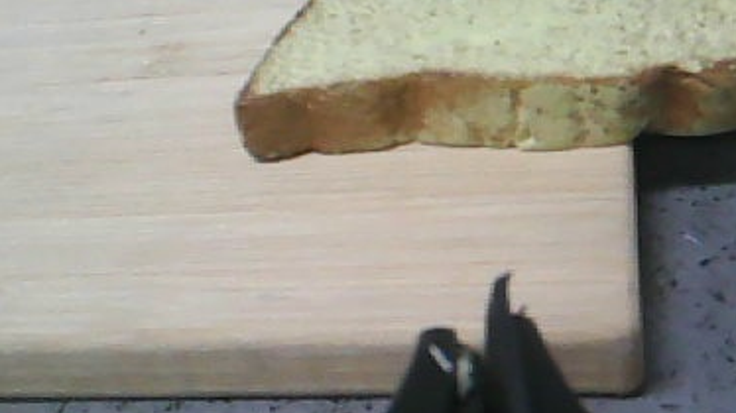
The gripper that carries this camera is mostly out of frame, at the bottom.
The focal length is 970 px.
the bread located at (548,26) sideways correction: 1.8 cm to the right.
